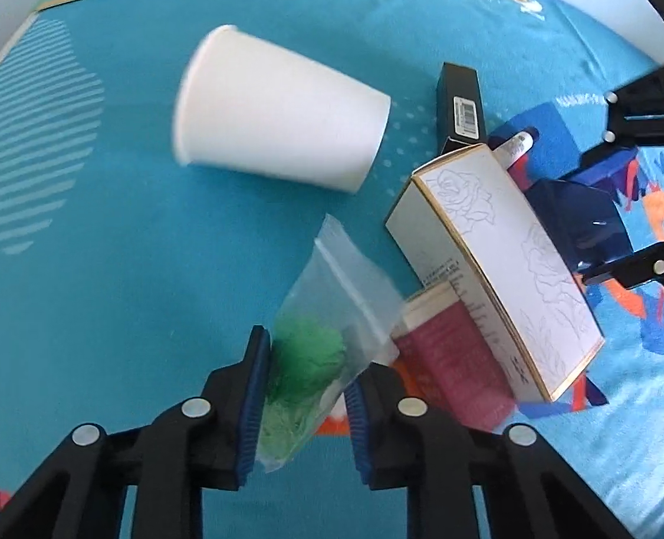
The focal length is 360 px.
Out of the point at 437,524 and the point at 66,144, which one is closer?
the point at 437,524

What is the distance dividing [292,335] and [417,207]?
7.5 centimetres

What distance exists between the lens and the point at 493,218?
0.139 meters

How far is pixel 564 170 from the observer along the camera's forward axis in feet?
0.727

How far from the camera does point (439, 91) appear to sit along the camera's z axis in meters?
0.211

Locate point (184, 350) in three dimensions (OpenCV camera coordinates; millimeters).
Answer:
(-66, 37, 152)

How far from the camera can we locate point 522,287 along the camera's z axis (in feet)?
0.430

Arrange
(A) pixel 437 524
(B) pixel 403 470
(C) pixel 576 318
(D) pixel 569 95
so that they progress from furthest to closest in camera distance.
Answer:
(D) pixel 569 95, (C) pixel 576 318, (B) pixel 403 470, (A) pixel 437 524

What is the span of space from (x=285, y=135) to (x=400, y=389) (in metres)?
0.111

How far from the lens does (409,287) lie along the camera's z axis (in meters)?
0.177

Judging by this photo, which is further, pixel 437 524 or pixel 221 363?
pixel 221 363

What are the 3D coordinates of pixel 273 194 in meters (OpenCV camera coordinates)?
(-0.030, -0.039, 0.182)

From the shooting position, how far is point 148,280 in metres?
0.159

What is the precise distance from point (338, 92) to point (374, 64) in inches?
4.36

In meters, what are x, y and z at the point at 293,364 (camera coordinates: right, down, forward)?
(-0.012, 0.030, 0.110)

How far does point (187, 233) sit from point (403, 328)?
0.363ft

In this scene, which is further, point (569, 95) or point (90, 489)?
point (569, 95)

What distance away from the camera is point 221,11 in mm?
230

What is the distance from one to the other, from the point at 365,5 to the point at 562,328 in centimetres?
28.7

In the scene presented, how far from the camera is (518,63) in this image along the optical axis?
0.258 metres

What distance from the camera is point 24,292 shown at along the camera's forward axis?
14.5 cm

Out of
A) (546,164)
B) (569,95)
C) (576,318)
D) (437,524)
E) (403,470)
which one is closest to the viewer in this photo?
(437,524)

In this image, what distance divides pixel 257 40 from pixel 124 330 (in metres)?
0.148
